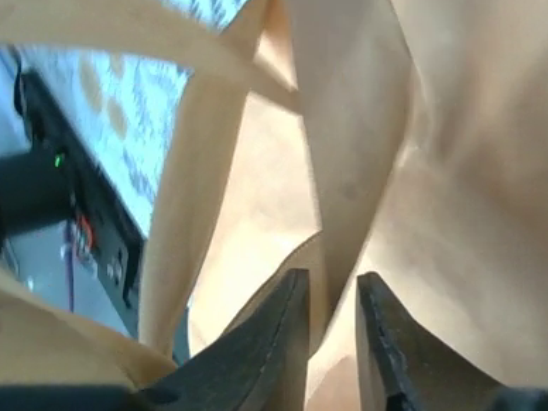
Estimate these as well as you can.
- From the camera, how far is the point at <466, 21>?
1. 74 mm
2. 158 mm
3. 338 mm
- 2
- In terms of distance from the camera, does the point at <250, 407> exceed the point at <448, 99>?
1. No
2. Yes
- 1
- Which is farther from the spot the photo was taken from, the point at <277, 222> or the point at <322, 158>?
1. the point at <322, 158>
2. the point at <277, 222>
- 2
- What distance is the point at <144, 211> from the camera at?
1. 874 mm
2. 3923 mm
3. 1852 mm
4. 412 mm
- 4
